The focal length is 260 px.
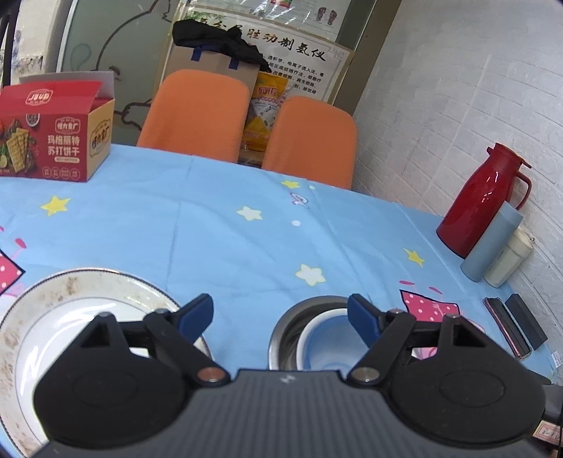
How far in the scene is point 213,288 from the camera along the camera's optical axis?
10.04 inches

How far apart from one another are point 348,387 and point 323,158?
1006mm

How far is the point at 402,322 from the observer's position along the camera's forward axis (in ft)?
0.296

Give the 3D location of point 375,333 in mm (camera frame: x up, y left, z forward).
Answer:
(-44, -38, 107)

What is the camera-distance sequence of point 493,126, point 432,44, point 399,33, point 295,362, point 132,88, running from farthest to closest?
point 132,88, point 399,33, point 432,44, point 493,126, point 295,362

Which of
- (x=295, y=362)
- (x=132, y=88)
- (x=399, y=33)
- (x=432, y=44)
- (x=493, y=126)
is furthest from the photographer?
(x=132, y=88)

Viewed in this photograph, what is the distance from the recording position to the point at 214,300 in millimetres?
244

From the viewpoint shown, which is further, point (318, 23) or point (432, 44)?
point (318, 23)

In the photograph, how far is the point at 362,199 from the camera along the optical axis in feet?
1.963

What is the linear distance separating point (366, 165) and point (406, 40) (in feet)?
2.296

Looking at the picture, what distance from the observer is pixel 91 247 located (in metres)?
0.228

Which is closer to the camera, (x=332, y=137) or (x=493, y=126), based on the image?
(x=493, y=126)

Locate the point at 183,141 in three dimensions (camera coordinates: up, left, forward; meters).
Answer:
(0.324, 0.373, 0.822)

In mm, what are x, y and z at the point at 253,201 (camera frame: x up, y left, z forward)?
(53, 60, 421)

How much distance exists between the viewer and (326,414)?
0.151 feet

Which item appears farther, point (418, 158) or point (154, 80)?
point (154, 80)

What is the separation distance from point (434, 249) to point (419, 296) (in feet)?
0.689

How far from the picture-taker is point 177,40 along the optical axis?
2.732ft

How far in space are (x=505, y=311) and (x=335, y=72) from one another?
4.377ft

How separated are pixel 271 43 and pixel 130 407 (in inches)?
56.61

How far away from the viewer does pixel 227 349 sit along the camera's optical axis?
8.12 inches

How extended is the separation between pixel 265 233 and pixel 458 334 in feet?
0.986

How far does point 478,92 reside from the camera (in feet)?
1.943
